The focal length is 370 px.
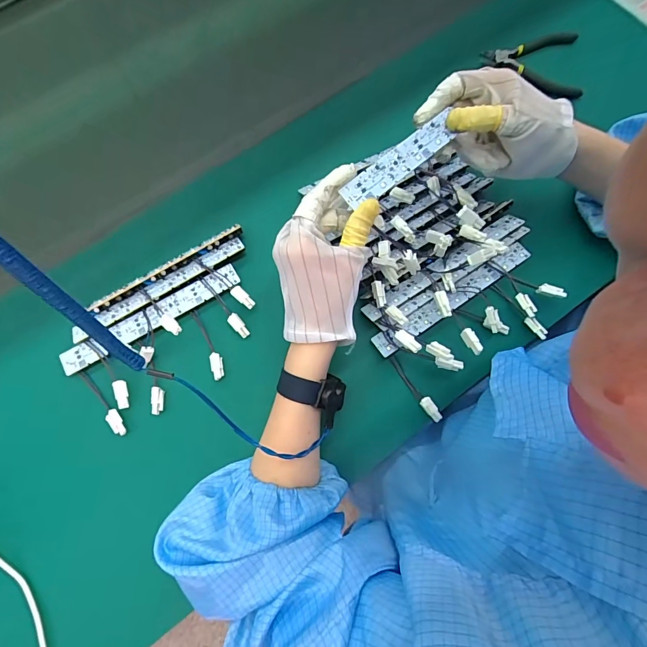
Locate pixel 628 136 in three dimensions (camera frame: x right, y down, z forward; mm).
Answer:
(327, -201, 402)

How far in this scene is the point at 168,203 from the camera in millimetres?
429

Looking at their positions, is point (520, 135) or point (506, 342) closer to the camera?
point (520, 135)

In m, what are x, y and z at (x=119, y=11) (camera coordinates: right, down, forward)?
(-0.275, -0.420, 0.504)

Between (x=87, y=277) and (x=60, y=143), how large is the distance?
0.154 m

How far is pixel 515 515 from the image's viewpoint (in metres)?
0.199

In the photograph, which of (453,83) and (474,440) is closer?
(474,440)

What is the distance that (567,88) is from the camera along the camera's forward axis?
450 millimetres

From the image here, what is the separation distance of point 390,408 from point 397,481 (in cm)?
7.0

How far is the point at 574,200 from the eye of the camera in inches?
16.08

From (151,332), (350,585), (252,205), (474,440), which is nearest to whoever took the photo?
(350,585)

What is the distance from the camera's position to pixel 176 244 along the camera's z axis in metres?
0.423

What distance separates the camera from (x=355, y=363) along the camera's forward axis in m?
0.380

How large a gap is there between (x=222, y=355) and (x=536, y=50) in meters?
0.533

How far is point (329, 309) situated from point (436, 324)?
140 mm

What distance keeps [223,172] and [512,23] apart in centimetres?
41.2

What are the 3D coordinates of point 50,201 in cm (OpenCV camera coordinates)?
(-29.9, -13.4, 40.9)

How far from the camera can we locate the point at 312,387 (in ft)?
1.001

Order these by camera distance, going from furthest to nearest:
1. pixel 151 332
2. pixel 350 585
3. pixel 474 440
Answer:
1. pixel 151 332
2. pixel 474 440
3. pixel 350 585

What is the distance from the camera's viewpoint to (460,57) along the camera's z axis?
0.472m

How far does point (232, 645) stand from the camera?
0.885 feet

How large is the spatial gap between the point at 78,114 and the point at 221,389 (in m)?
0.364
